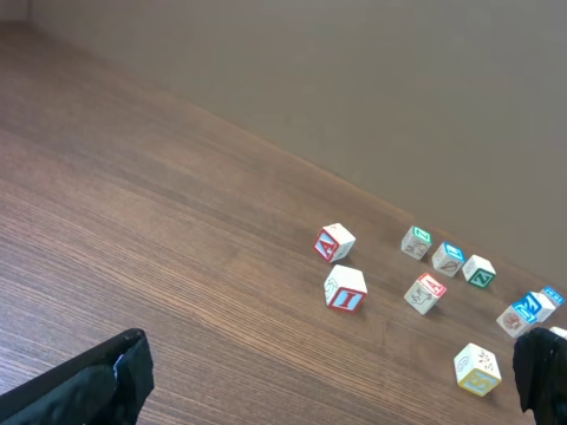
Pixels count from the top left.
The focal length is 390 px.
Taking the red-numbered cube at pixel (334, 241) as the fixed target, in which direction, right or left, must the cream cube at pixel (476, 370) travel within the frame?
left
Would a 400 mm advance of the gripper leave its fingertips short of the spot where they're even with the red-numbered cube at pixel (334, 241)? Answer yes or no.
no
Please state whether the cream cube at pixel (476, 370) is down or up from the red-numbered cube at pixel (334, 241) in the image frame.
down
